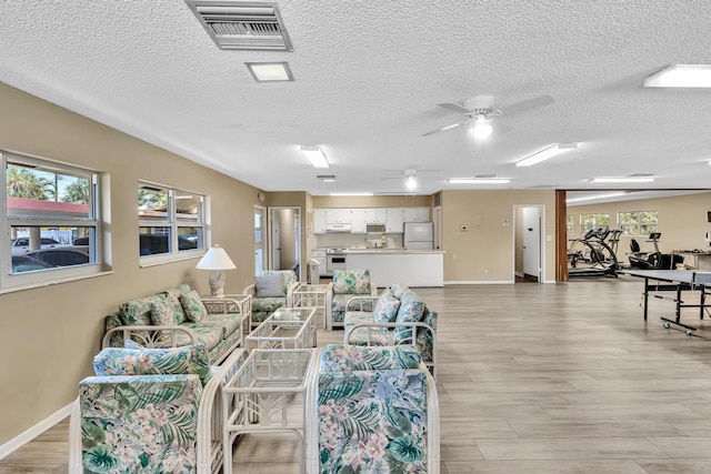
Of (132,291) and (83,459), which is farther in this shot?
(132,291)

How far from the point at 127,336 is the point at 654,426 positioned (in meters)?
4.13

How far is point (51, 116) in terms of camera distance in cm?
259

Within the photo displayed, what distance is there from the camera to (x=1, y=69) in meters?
2.05

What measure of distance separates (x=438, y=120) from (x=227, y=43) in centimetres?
192

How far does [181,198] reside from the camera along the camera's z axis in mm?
4719

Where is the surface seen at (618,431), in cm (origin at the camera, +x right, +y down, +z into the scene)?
(184, 136, 246)

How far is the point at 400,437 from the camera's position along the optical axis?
5.73ft

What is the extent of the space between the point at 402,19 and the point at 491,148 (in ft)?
9.94

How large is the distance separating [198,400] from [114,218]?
2334mm

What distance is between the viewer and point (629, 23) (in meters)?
1.66

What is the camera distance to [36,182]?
2.61 m

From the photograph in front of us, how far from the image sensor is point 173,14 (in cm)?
156

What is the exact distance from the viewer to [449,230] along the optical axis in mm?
8953

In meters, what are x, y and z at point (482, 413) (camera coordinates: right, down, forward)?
(0.98, 1.36, 2.71)

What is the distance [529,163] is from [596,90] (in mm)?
2771

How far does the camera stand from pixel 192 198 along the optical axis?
198 inches

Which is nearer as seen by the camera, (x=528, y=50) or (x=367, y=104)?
(x=528, y=50)

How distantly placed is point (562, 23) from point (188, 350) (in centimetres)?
246

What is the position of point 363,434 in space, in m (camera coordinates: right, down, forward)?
(0.04, 0.98, 1.75)

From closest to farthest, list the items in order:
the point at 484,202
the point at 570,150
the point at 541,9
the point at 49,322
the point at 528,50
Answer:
the point at 541,9, the point at 528,50, the point at 49,322, the point at 570,150, the point at 484,202

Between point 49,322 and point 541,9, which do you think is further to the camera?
point 49,322

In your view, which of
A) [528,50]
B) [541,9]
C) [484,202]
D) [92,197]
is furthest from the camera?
[484,202]
